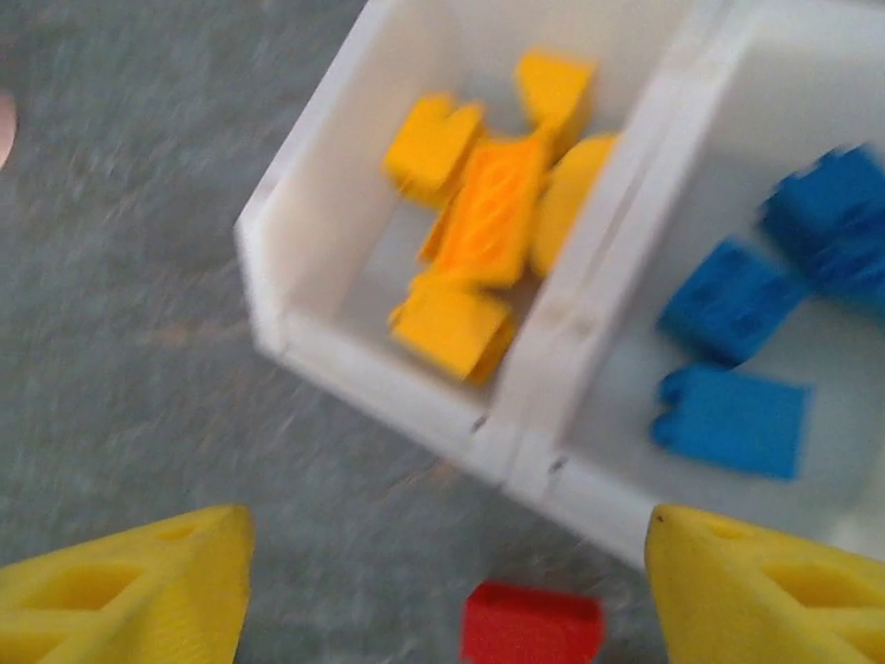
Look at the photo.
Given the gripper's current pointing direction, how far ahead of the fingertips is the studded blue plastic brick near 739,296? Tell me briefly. 9.8 centimeters.
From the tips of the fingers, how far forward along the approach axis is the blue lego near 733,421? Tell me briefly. Looks like 7.9 centimeters.
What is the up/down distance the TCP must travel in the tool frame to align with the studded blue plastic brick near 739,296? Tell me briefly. A correction of 0.3 centimeters up.
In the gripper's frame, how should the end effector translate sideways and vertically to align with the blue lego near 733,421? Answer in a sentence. Shift 9.5 centimeters to the right and 3.4 centimeters down.
